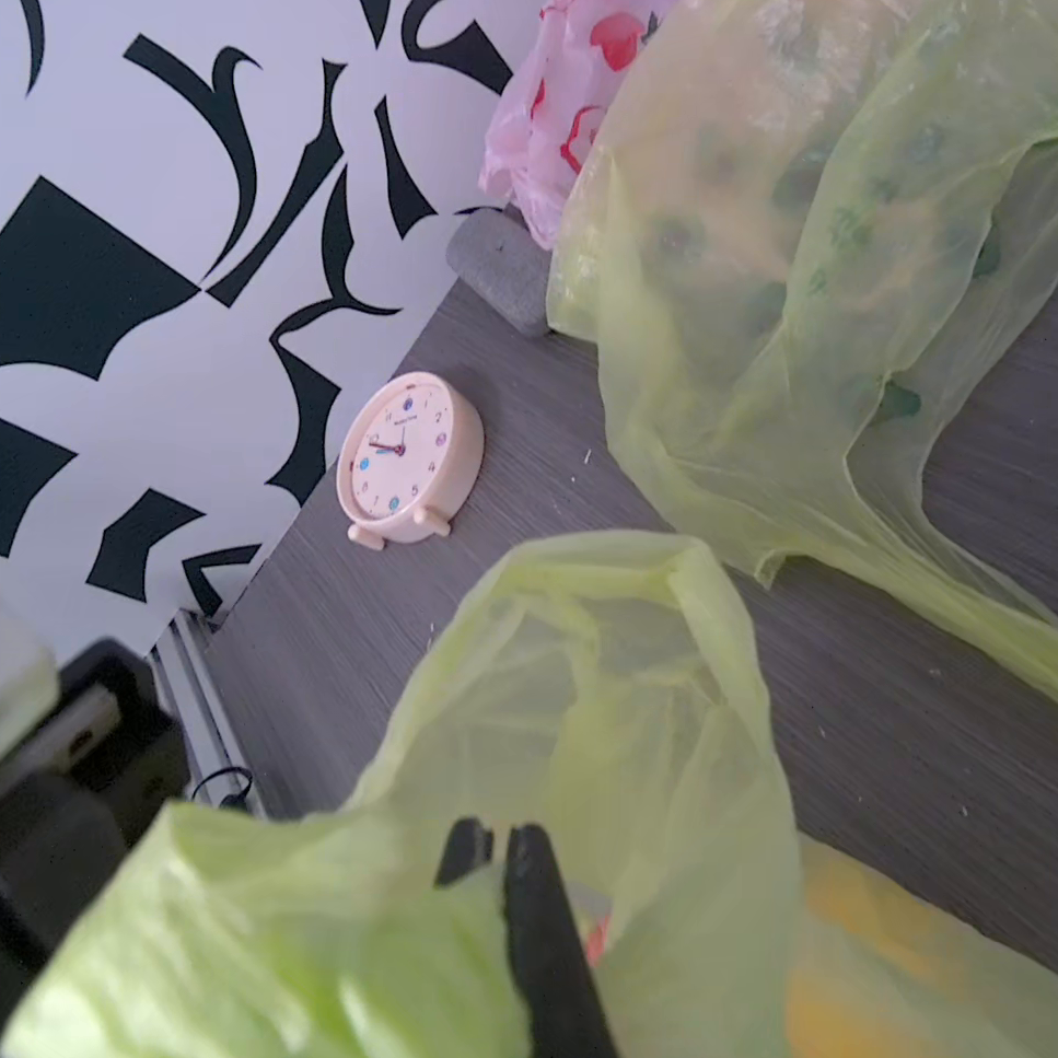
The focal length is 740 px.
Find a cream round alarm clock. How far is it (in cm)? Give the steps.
Pixel: (411, 450)
Endpoints: (366, 546), (448, 384)
Size in the image = sqrt((448 - 366)^2 + (546 - 384)^2) = 182 px
Real size: about 13.2 cm
Distance = focal length * real size / size in the image = 740 * 13.2 / 182 = 53.7 cm
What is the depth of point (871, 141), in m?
0.424
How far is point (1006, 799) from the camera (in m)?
0.301
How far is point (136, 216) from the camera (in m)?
0.564
